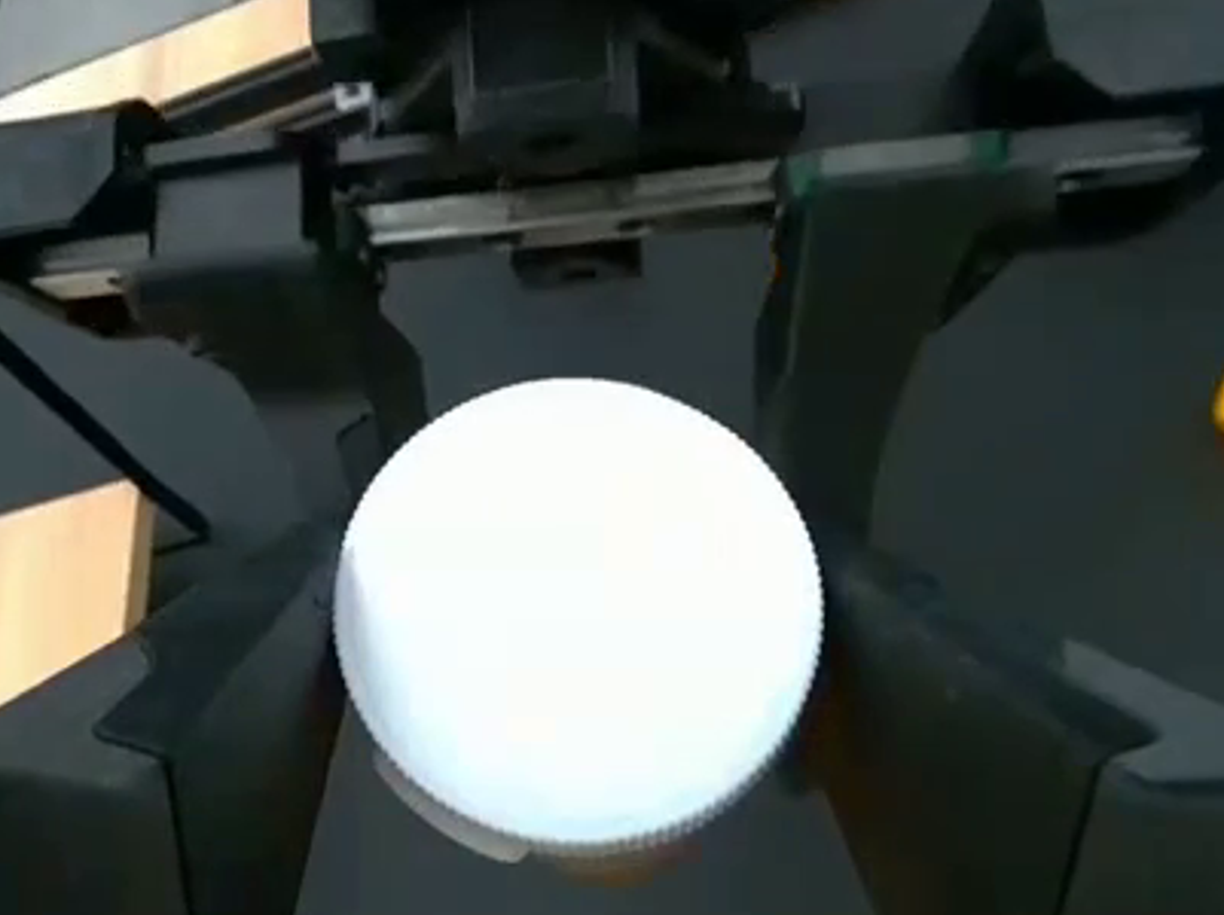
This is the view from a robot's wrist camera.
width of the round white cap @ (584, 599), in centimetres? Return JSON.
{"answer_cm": 4}
